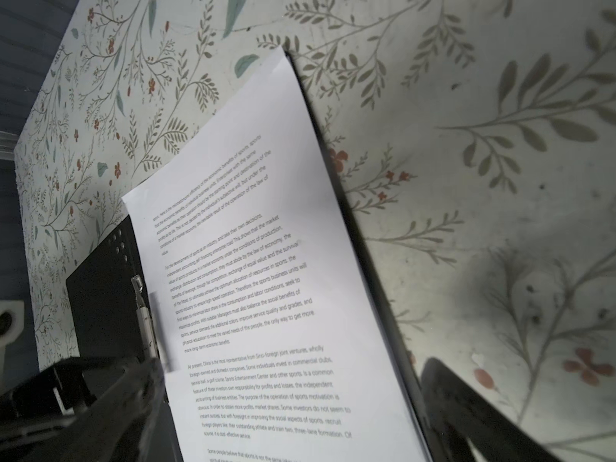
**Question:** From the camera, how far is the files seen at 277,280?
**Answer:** 171 millimeters

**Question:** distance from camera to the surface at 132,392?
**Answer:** 72 millimeters

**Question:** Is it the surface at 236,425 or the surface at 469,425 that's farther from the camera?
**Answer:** the surface at 236,425

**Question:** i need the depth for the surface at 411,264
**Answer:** 128 millimeters

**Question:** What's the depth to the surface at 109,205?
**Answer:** 304 millimeters

